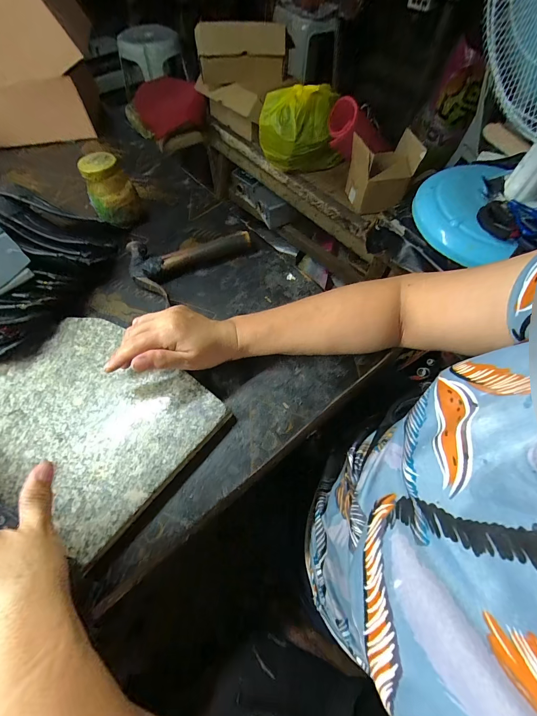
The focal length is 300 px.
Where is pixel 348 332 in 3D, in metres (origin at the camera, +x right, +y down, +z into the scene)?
(0.093, -0.030, 0.354)

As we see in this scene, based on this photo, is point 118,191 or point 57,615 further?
point 118,191

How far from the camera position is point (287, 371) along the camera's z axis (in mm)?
380

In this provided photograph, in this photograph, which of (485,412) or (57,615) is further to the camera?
(485,412)

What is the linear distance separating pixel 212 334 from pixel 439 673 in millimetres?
299

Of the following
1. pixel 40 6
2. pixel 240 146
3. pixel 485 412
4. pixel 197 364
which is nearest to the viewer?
pixel 485 412

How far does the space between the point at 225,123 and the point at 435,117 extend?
3.351ft

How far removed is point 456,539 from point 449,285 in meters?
0.23

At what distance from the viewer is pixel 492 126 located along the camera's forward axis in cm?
70.6

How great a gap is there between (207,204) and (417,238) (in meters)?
0.42

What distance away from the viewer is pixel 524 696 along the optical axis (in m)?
0.13

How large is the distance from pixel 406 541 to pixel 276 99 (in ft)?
3.68

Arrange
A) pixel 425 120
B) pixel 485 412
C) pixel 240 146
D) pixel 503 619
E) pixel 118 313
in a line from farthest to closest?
pixel 425 120 > pixel 240 146 > pixel 118 313 > pixel 485 412 > pixel 503 619

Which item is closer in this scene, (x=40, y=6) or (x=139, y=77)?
(x=40, y=6)

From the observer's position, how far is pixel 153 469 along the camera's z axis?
12.20 inches

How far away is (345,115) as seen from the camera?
2.767 ft

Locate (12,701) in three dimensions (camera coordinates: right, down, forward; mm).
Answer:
(-127, 171, 151)

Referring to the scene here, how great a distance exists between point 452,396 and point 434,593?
0.479 ft

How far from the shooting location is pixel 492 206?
1.856 ft

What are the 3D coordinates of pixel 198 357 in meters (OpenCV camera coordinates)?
(-0.075, -0.001, 0.326)

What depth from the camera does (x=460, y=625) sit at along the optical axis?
0.16 metres

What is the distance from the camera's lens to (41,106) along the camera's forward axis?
59.4 cm

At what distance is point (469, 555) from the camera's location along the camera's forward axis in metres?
0.19
